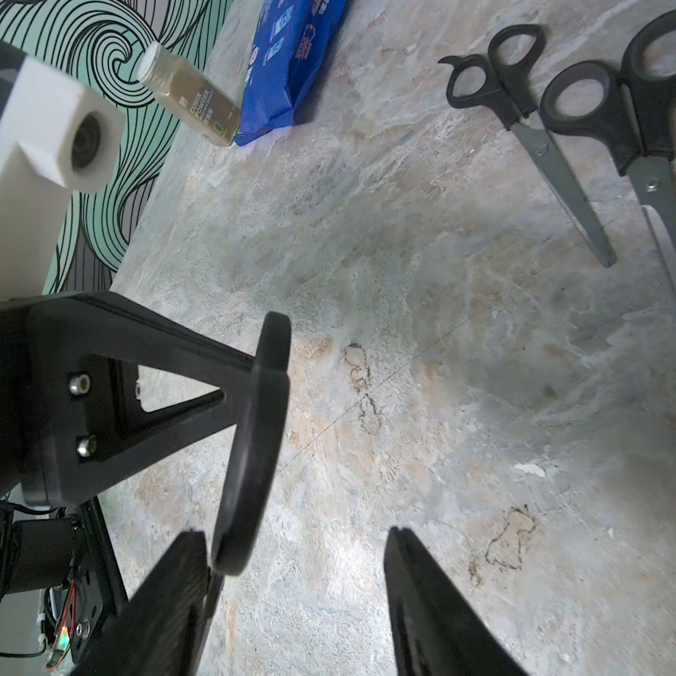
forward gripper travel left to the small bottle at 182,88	37.5 cm.
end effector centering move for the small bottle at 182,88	Left by 10.8 cm; up by 12.3 cm.
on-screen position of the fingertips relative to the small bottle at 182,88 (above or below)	Below.
